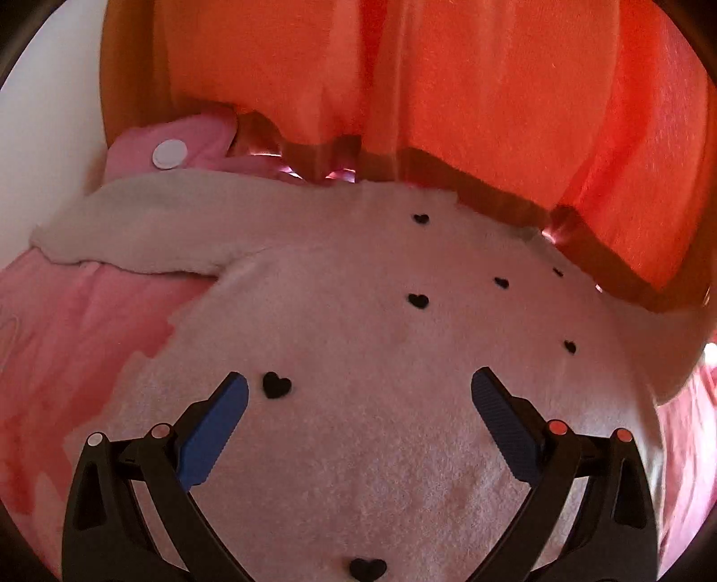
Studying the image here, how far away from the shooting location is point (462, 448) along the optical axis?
0.138m

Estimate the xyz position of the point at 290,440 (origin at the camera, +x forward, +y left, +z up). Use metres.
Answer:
(0.131, 0.037, -0.079)

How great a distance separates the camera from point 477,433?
146mm

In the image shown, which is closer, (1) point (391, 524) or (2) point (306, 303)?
(1) point (391, 524)

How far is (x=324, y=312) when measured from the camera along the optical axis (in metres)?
0.200

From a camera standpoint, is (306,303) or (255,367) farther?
(306,303)

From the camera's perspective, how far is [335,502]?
0.362 feet

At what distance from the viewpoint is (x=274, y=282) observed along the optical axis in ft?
0.668

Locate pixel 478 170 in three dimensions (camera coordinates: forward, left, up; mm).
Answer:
(322, -164, 170)

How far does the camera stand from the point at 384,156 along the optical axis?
333 millimetres

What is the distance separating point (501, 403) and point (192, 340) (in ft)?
0.568

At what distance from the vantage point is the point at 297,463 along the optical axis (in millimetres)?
123

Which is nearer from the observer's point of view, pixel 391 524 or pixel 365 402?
pixel 391 524

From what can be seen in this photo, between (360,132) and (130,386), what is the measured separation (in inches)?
15.47

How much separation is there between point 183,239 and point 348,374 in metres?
0.191

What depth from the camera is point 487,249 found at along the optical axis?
11.72 inches

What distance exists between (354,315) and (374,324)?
1.7cm

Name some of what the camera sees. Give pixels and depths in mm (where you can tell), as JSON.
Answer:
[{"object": "pink sheet", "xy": [67, 336]}, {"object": "pink pillow", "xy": [197, 139], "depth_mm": 276}, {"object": "orange curtain", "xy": [471, 90], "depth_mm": 264}, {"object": "fluffy cream garment", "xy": [359, 336], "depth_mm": 191}]
